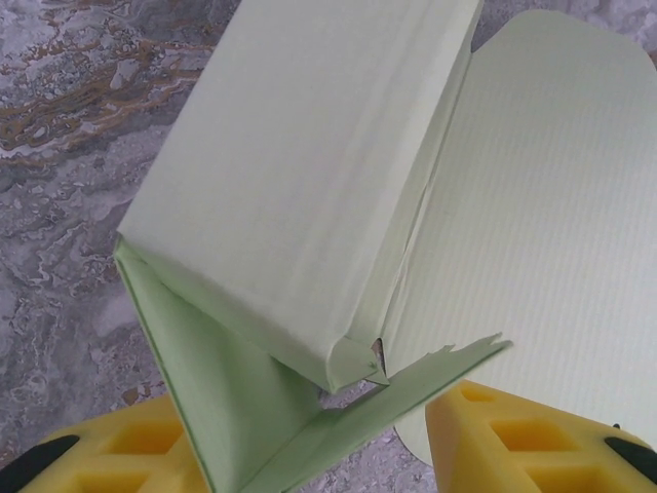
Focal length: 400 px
Query: Is the marbled table seen at (63, 155) less than 0.07 meters from the camera? Write 1 for yes and 0 for no.
Result: 0
Query: Between the spot at pixel (8, 251) and the spot at pixel (461, 96), what's closest to the camera?
Result: the spot at pixel (8, 251)
Query: The spot at pixel (161, 266) is how far from the camera? No need to be exact.
Result: approx. 0.06 meters
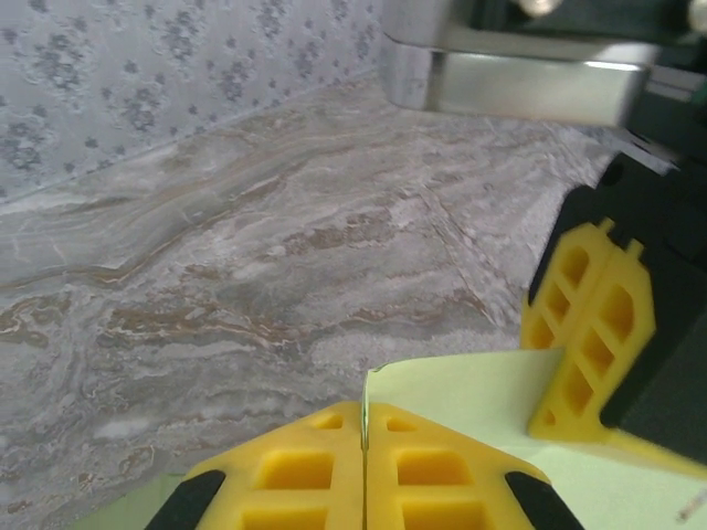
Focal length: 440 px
Query: Is the spot at pixel (509, 142) less than 1 meter from the camera? Write 1 for yes and 0 for no.
Result: 1
Query: Between the spot at pixel (64, 168) and the thin card seen at (470, 387), what's closest to the camera?
Result: the thin card seen at (470, 387)
Query: The spot at pixel (481, 385) is how far from the camera? No need to be exact.
Result: approx. 0.11 meters
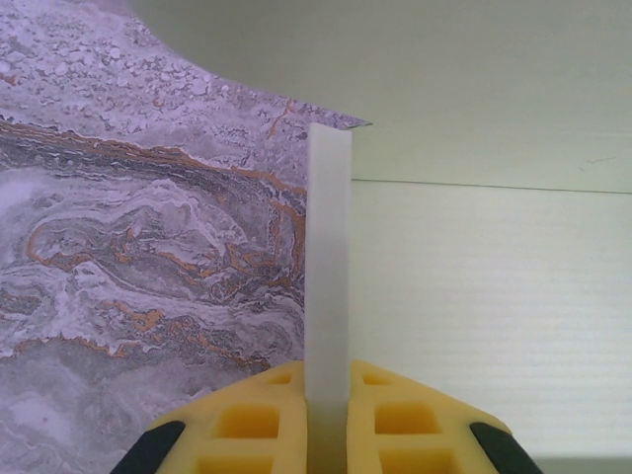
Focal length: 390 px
Query: Is the paper box seen at (494, 296) less than 0.05 meters from the camera? Write 1 for yes and 0 for no.
Result: 0
Query: The spot at pixel (56, 154) is how far from the camera? No need to be exact.
Result: approx. 0.11 meters
